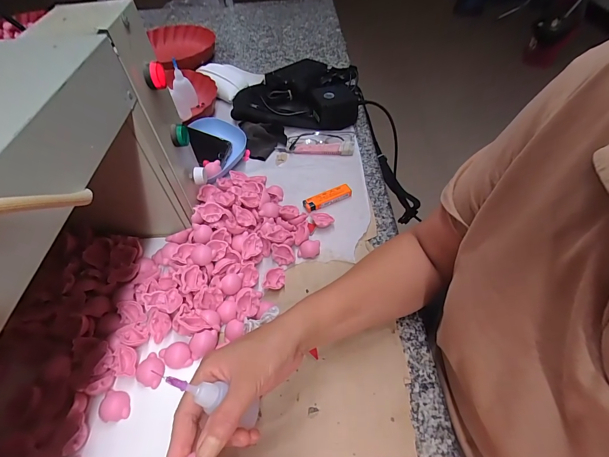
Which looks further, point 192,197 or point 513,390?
point 192,197

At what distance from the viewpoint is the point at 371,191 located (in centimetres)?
52.6

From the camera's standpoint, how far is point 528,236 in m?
0.221

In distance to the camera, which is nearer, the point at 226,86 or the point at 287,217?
the point at 287,217

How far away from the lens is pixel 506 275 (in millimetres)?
239

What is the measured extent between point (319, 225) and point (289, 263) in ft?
0.249

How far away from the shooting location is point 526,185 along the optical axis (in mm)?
218

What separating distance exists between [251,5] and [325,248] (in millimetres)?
1227

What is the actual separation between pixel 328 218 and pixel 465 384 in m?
0.272

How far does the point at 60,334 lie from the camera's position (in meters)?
0.362

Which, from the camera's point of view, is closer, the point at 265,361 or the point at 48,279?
the point at 265,361

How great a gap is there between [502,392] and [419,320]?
147 mm

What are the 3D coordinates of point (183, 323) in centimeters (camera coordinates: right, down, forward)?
(-13.9, 10.8, 35.8)

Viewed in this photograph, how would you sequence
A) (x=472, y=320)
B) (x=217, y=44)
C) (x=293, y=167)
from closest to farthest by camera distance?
(x=472, y=320), (x=293, y=167), (x=217, y=44)

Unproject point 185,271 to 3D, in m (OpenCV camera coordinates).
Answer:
(-0.147, 0.054, 0.387)

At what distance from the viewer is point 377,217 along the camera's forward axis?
0.491m

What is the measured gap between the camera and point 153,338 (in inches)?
14.38

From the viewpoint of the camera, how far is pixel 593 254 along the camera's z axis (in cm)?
18.4

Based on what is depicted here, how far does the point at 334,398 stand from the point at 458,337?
0.147 meters

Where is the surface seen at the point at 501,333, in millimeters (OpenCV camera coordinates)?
(153, 82, 244)

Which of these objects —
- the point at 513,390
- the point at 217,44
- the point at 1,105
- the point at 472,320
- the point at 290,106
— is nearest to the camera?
the point at 1,105

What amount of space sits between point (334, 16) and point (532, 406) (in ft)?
3.852

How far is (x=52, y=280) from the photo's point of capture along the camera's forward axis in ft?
1.274
